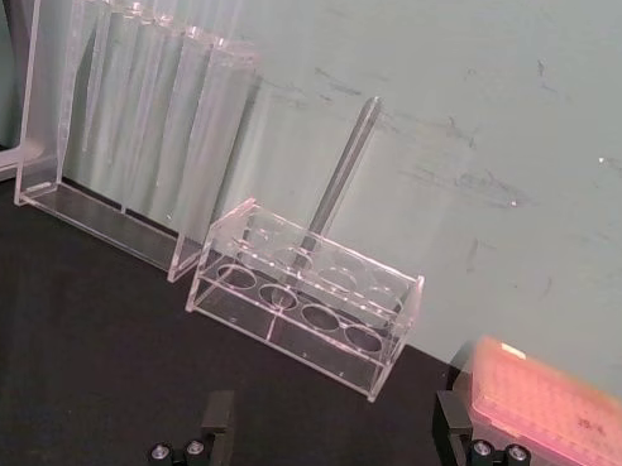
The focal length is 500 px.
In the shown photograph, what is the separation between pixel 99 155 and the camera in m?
0.46

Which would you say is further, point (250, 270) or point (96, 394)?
point (250, 270)

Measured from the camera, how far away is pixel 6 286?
325mm

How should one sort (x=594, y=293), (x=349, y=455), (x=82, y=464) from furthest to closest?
(x=594, y=293), (x=349, y=455), (x=82, y=464)

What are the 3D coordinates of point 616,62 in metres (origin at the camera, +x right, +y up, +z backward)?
(0.198, 0.111, -0.323)

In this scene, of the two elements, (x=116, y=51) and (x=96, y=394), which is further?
(x=116, y=51)

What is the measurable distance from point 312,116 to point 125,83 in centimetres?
16.7

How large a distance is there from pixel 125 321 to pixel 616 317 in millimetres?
362

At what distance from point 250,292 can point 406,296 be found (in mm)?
128

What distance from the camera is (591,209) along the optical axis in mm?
356

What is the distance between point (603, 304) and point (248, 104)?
319 millimetres

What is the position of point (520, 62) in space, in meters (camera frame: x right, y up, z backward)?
(0.142, 0.116, -0.339)

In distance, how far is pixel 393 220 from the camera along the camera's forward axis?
403mm

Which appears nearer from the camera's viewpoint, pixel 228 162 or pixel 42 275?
pixel 42 275

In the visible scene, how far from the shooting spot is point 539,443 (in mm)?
310

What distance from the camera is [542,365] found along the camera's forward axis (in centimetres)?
38.7

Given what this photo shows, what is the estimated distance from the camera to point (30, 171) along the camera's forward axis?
16.23 inches

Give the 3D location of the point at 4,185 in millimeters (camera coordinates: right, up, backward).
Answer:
(-266, 42, -430)

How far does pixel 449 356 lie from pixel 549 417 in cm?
10.8

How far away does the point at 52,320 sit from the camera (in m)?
0.31

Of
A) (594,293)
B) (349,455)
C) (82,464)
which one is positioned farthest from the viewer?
(594,293)

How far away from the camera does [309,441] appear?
0.30 m

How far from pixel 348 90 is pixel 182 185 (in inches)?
6.78
